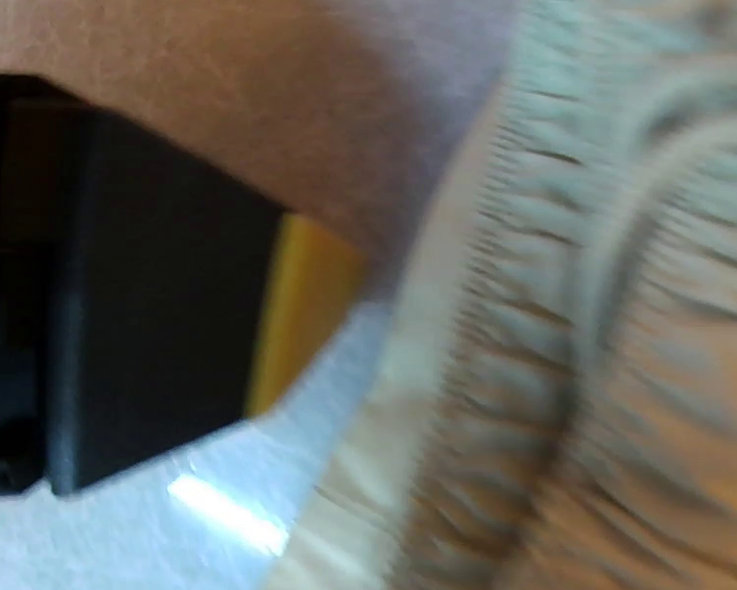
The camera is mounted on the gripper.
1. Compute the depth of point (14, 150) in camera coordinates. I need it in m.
I'd say 0.076 m.
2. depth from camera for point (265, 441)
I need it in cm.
Estimated at 15.1 cm.
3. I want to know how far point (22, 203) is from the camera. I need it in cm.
Close to 7.9 cm.
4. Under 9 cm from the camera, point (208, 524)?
no
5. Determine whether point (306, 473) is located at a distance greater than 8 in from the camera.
no
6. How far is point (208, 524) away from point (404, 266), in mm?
approx 80 mm
